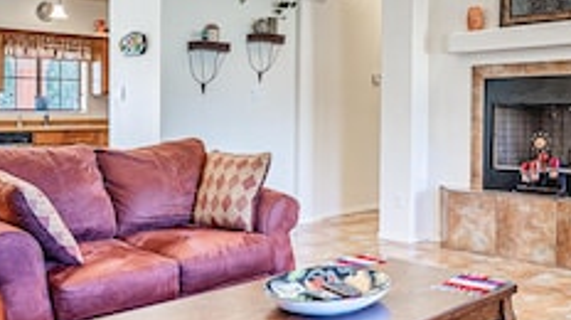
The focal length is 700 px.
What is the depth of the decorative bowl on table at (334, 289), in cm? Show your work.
Endpoints: (272, 299), (389, 279)
Physical span ≈ 35.6 cm
Span in the image = √((389 − 272)² + (299 − 279)²) = 119 px
Depth = focal length × physical span / span in the image = 700 × 35.6 / 119 = 209.4 cm
